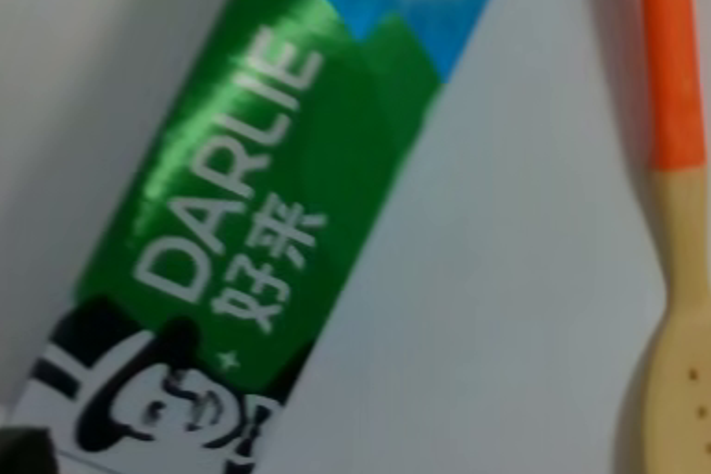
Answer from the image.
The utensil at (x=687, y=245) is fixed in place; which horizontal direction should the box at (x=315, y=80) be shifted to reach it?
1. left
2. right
2

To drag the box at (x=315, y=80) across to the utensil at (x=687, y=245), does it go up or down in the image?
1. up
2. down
2

